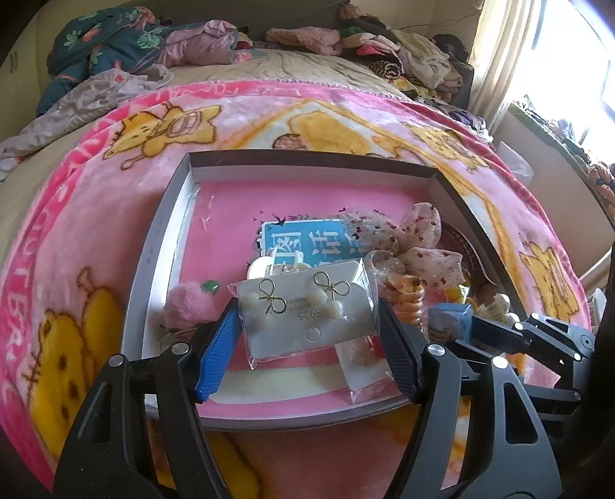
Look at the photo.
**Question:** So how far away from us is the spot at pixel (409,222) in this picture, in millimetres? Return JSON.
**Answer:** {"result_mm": 197}

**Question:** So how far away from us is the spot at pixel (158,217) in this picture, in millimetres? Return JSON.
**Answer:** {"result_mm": 154}

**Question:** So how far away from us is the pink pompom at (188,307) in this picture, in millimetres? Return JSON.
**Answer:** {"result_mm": 119}

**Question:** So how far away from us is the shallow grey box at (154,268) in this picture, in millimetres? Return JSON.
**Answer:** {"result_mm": 141}

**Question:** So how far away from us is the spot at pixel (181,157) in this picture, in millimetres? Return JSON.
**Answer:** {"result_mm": 256}

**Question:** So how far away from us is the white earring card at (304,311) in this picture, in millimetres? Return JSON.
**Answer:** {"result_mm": 106}

